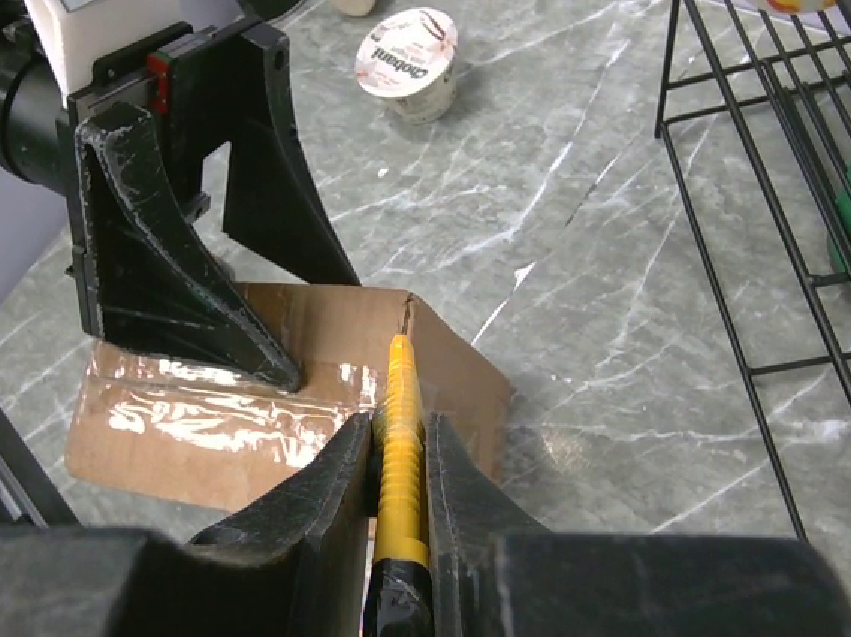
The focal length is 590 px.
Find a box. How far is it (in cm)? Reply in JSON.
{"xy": [171, 429], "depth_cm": 25.8}
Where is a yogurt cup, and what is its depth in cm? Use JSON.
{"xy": [406, 56], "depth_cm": 51.7}
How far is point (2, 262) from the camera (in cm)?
68.7
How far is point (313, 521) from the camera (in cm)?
8.1
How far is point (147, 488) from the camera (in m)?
0.259
